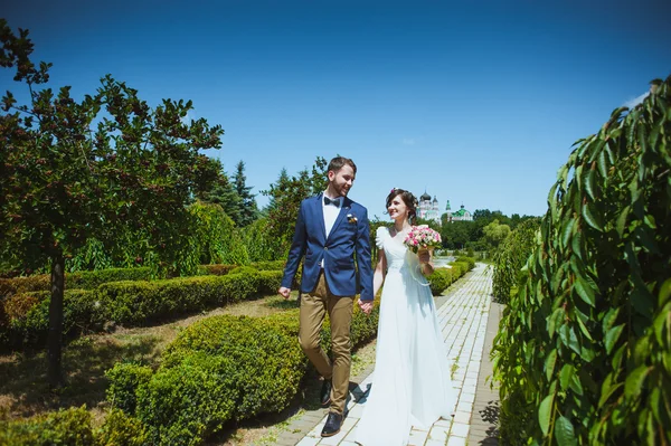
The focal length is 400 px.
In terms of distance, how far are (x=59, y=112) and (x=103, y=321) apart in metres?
5.24

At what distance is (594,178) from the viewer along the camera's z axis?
146 cm

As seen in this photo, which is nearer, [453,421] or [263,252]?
[453,421]

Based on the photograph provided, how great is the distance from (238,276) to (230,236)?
21.8ft

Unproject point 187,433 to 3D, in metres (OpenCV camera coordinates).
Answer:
(-1.05, 1.48, 2.83)

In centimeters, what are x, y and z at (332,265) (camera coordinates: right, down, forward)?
(-3, 40, 374)

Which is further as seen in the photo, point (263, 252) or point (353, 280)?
point (263, 252)

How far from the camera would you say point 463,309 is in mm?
11453

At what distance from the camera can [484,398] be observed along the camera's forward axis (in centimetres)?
445

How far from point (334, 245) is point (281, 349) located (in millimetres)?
1150

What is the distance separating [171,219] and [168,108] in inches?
47.0

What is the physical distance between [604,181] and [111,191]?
383cm

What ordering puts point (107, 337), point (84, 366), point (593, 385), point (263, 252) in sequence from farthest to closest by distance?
1. point (263, 252)
2. point (107, 337)
3. point (84, 366)
4. point (593, 385)

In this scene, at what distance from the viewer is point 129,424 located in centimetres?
243

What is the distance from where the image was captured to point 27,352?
20.0 feet

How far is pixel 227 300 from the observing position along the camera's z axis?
11.6 m

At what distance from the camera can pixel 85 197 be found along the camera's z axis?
3.58 meters

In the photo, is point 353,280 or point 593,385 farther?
point 353,280

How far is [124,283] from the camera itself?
841 cm

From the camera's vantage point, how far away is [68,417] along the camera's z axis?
2088 millimetres

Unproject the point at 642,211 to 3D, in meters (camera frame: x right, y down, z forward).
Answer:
(0.97, -0.04, 1.27)

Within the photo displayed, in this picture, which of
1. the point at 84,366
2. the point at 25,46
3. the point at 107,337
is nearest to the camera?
the point at 25,46

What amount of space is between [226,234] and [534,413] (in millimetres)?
17020
